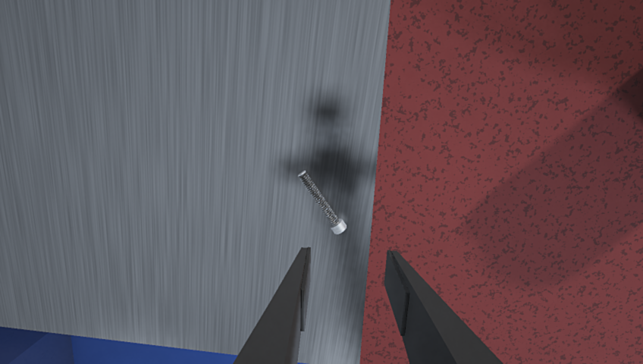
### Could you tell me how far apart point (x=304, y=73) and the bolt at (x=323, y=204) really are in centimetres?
8.0

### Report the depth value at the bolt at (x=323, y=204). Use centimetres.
16.9

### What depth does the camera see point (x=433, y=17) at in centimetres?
14.8

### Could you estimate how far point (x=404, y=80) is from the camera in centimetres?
15.7

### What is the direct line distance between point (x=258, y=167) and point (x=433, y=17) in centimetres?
13.3

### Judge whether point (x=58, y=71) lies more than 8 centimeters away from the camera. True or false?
true

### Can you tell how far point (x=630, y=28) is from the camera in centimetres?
14.8

